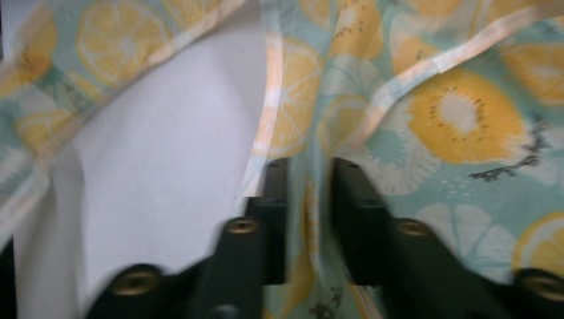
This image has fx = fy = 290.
Query: How far back is the point at (67, 137) relative to the lemon-print bag at (431, 113), as seen by the camera? Give it in m. Answer in JSON.
Result: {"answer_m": 0.020}
Query: Can you tell how far the point at (184, 89) is from the camera? Give it in m. Answer in JSON.
Result: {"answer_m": 0.157}
Query: How far away does the point at (463, 105) sit from the point where this was shot? Give it in m. Answer in JSON.
Result: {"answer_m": 0.120}
Query: What is the depth value of the point at (293, 182)? Give it in m. Answer in JSON.
Result: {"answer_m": 0.091}
Query: Would you say the point at (331, 201) lies more than 0.2 meters from where the camera is? Answer in JSON.
Result: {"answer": false}
